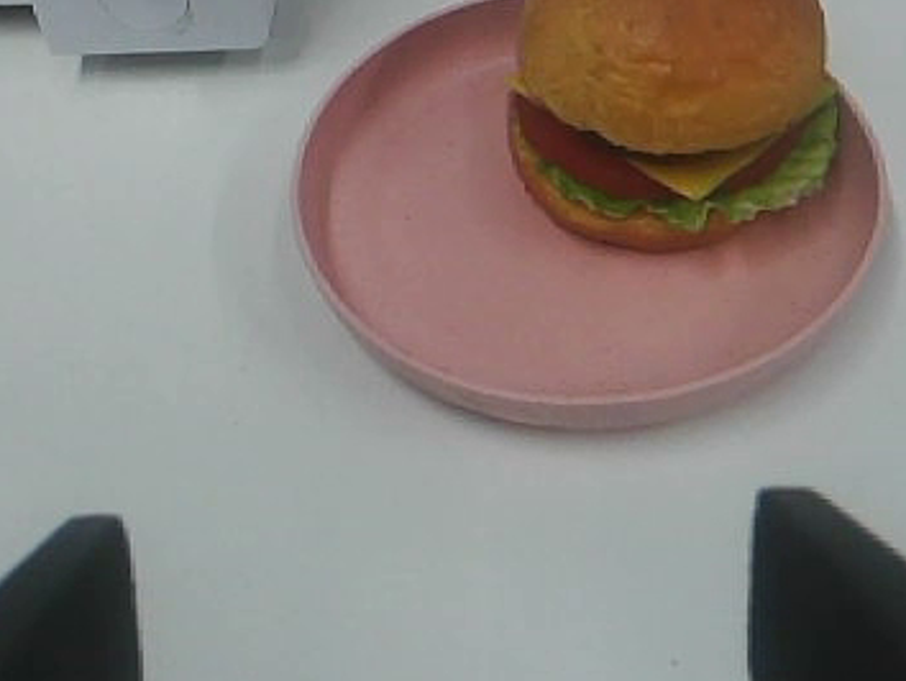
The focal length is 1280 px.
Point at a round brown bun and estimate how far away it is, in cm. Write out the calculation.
Location: (669, 26)
Edge pixels: (520, 30), (822, 30)
Span in pixels = 822 − 520 = 302 px
Actual span ≈ 10.0 cm
Distance = focal length × actual span / span in pixels = 1280 × 10.0 / 302 = 42.4 cm
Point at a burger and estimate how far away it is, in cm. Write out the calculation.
Location: (674, 96)
Edge pixels: (515, 79), (827, 79)
Span in pixels = 827 − 515 = 312 px
Actual span ≈ 10.5 cm
Distance = focal length × actual span / span in pixels = 1280 × 10.5 / 312 = 43.1 cm
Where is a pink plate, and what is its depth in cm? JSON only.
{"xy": [520, 321], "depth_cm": 44.7}
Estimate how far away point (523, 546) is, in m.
0.394
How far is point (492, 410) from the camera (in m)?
0.408
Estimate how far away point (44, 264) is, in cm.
48.0
